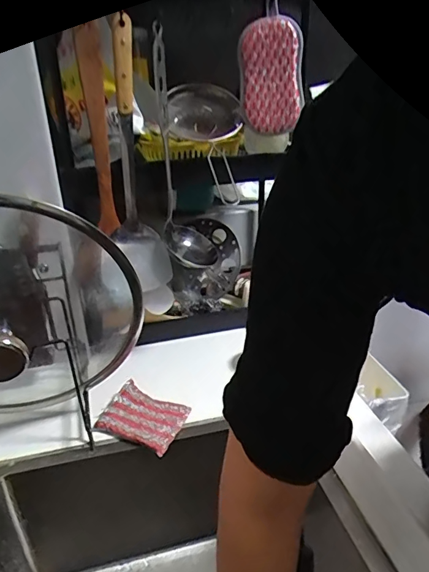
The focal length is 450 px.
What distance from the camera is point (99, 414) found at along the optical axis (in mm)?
622

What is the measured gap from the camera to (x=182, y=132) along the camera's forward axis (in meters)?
0.68

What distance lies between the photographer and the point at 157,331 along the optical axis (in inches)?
29.81

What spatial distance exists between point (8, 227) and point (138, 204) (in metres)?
0.19

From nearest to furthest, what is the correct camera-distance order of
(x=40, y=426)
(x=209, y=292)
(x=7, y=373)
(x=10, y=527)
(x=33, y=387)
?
(x=7, y=373) → (x=10, y=527) → (x=40, y=426) → (x=33, y=387) → (x=209, y=292)

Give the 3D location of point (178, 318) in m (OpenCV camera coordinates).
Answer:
(-0.062, 0.055, 0.769)

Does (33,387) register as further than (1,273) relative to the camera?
Yes

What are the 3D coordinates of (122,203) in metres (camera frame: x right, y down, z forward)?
(-0.133, -0.120, 0.656)

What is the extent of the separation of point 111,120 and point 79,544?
583mm

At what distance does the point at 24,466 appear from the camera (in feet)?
1.81

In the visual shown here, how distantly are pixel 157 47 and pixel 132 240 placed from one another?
0.26m

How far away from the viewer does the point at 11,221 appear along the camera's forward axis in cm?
55.0

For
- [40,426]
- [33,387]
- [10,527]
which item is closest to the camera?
[10,527]

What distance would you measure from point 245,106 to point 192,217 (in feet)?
0.89

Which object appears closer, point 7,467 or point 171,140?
point 7,467

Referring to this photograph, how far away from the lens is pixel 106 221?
0.65m

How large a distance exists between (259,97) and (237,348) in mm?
401

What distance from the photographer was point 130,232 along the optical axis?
2.171ft

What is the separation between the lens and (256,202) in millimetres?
917

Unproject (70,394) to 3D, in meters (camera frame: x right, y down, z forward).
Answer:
(-0.193, 0.146, 0.605)

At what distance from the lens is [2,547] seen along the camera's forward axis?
0.51m

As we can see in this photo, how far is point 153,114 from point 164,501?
22.99 inches
